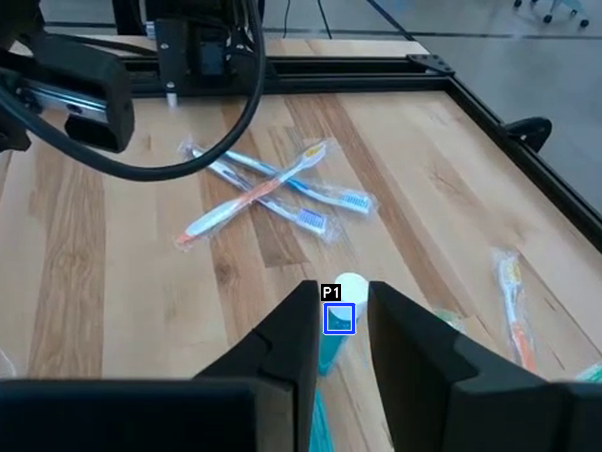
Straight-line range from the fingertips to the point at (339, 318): 147 millimetres.
